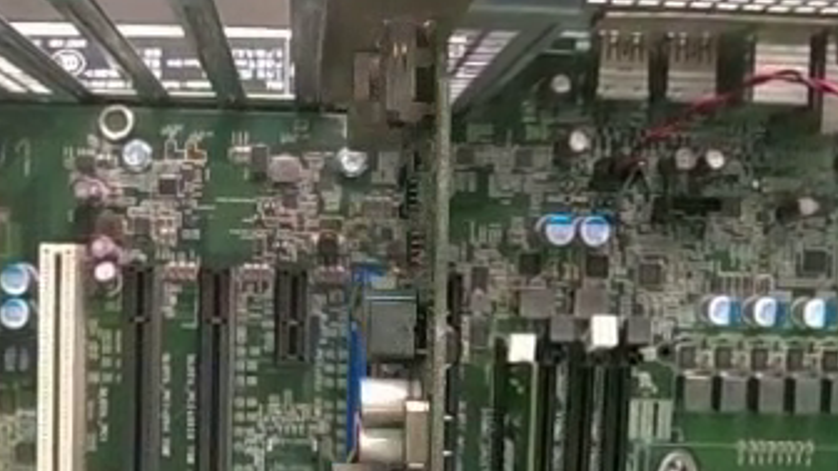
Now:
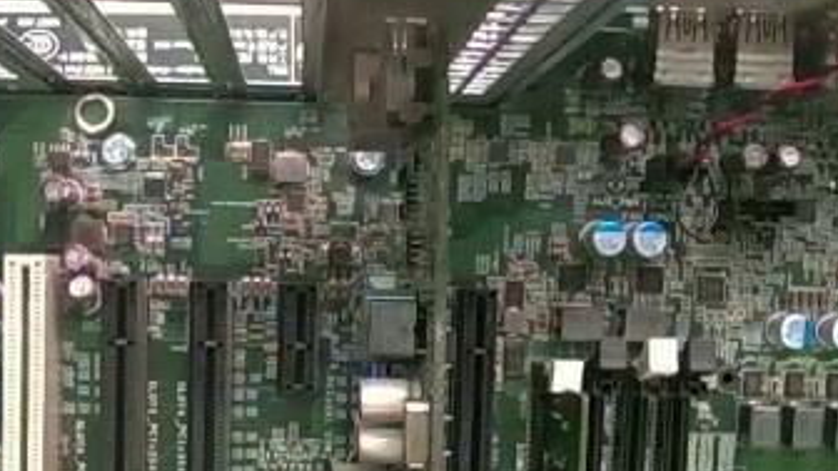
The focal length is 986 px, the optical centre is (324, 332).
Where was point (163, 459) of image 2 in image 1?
[175, 422]
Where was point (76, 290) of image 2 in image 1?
[100, 274]
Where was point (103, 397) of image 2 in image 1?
[123, 368]
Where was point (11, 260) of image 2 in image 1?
[45, 248]
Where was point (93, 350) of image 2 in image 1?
[115, 327]
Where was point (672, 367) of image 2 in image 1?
[613, 340]
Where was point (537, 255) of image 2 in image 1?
[499, 244]
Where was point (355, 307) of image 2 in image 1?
[349, 297]
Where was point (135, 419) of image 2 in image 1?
[151, 387]
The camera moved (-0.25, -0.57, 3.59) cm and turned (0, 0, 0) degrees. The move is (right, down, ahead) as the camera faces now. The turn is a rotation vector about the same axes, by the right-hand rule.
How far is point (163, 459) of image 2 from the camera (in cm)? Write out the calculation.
Same point in image 1: (175, 422)
Lens distortion: small
Corrected for the turn = (175, 422) rotated by (0, 0, 0) degrees = (175, 422)
Disparity in y = 422 - 459 = -37 px
Pixels from centre = 422 - 332 = 90 px
Depth = (focal length · move down - pixels from centre · move ahead) / disparity = (986 · (-0.57) - 90 · 3.59) / (-37) = (-562.02 - 323.1) / (-37) = -885.12 / (-37) = 23.9 cm
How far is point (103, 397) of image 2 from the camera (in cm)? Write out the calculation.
Same point in image 1: (123, 368)
Lens distortion: small
Corrected for the turn = (123, 368) rotated by (0, 0, 0) degrees = (123, 368)
Disparity in y = 368 - 397 = -29 px
Pixels from centre = 368 - 332 = 36 px
Depth = (focal length · move down - pixels from centre · move ahead) / disparity = (986 · (-0.57) - 36 · 3.59) / (-29) = (-562.02 - 129.24) / (-29) = -691.26 / (-29) = 23.8 cm
